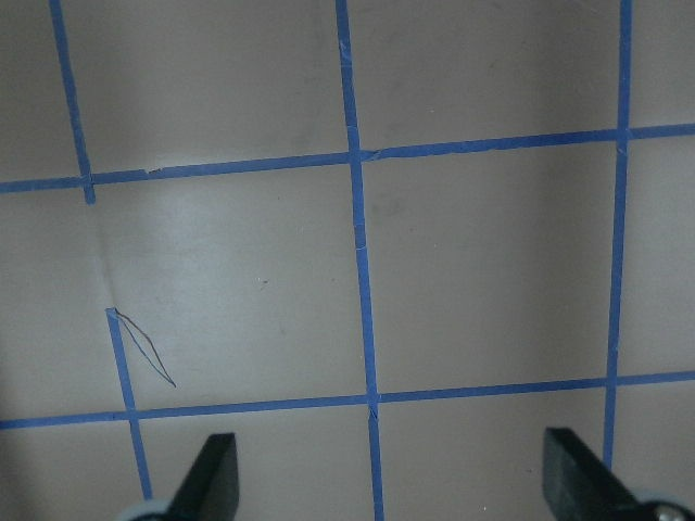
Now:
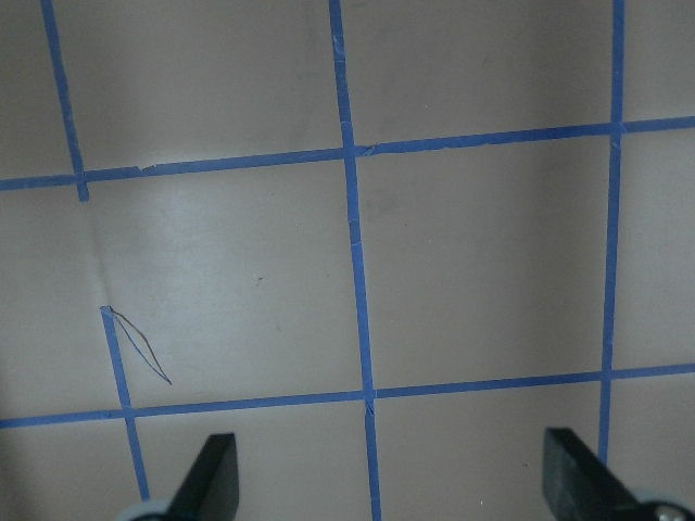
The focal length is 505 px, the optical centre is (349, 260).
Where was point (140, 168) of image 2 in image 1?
[147, 171]
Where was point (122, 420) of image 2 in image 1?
[126, 422]
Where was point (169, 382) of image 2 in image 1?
[174, 384]
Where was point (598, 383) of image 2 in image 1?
[603, 390]
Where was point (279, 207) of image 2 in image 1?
[285, 211]
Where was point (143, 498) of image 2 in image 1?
[146, 499]
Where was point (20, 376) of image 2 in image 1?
[25, 376]
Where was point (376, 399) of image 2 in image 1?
[380, 404]
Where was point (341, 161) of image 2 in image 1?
[347, 165]
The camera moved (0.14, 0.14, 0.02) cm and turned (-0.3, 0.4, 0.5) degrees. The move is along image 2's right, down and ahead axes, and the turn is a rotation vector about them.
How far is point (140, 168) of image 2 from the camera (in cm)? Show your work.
Same point in image 1: (147, 171)
Lens distortion: small
With the camera's turn undone = (147, 171) rotated by (0.3, -0.4, -0.5) degrees = (142, 170)
Shift in x = 142 − 140 = 2 px, too small to triangulate
Depth ≈ 45.6 cm
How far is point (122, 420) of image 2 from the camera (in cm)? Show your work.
Same point in image 1: (126, 422)
Lens distortion: small
With the camera's turn undone = (126, 422) rotated by (0.3, -0.4, -0.5) degrees = (124, 422)
Shift in x = 124 − 122 = 2 px, too small to triangulate
Depth ≈ 51.8 cm
